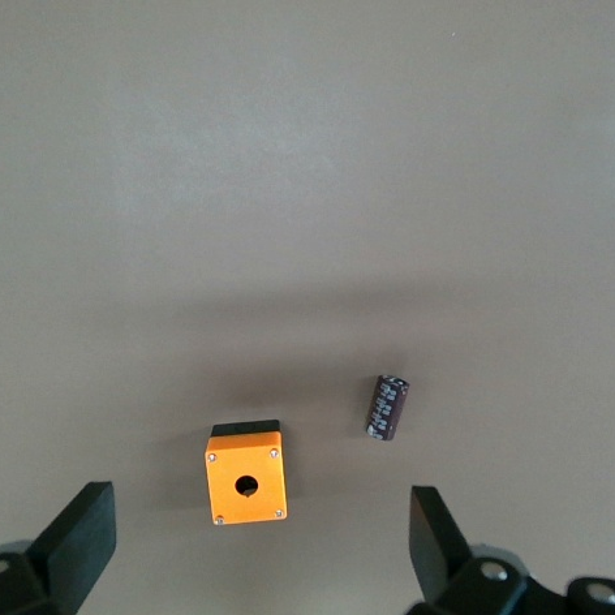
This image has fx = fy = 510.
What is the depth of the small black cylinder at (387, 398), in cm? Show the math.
True size ≈ 6.7 cm
Opposite edges: (376, 438), (394, 377)
Apparent size = √((394 - 376)² + (438 - 377)²) = 64 px
Depth = focal length · true size / apparent size = 510 · 6.7 / 64 = 53.4 cm
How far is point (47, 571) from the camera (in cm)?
11.3
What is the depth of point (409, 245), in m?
0.505
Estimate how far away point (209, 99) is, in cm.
46.6
